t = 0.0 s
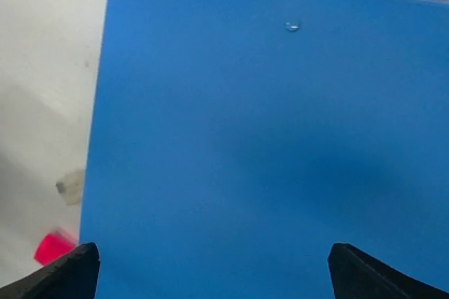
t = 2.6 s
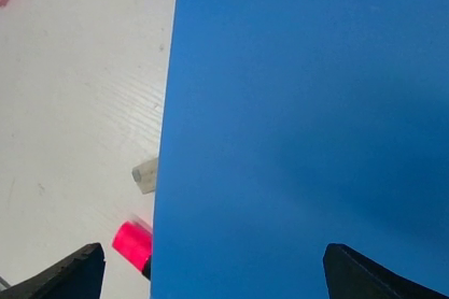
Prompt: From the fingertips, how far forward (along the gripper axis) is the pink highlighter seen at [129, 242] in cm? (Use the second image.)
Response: 9.4 centimeters.

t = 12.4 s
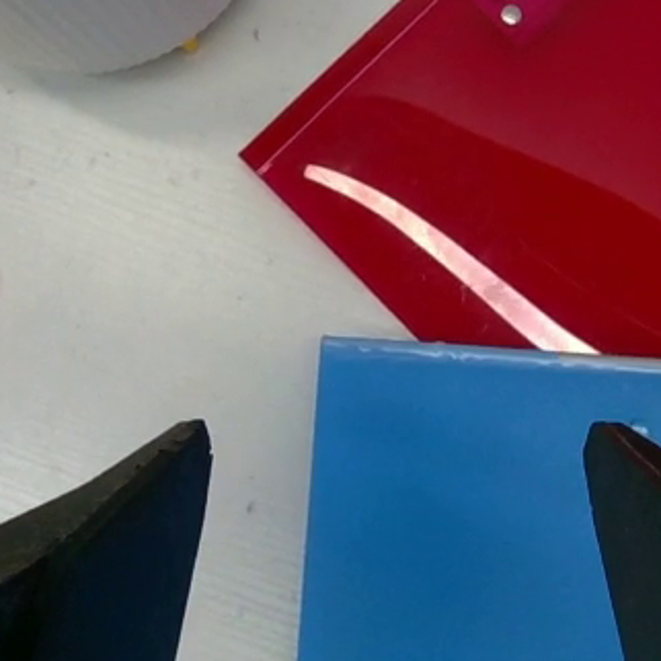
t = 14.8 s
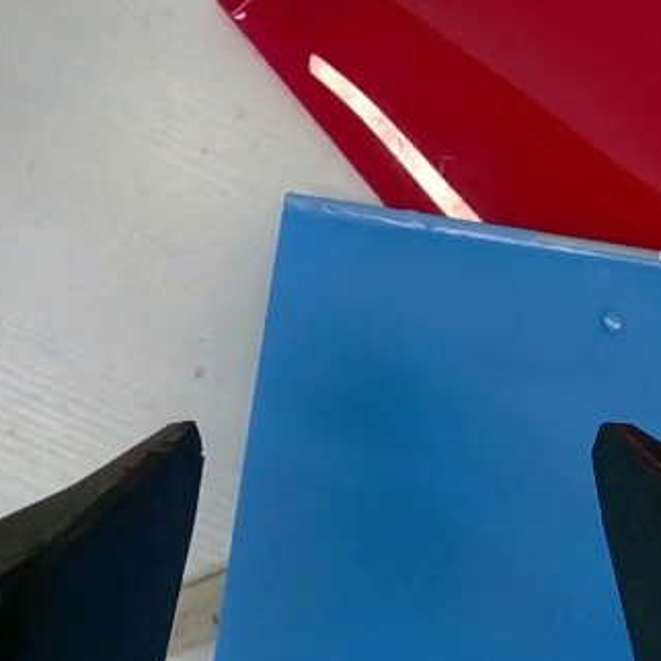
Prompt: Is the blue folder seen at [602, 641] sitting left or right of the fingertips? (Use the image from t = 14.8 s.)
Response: Right.

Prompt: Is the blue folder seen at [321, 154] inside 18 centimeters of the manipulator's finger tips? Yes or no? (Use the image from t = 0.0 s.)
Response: Yes.

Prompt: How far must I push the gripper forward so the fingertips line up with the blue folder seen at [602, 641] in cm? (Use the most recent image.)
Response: 1.7 centimeters.

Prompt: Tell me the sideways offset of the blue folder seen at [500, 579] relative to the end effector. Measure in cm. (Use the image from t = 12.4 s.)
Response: 3.5 centimeters right.

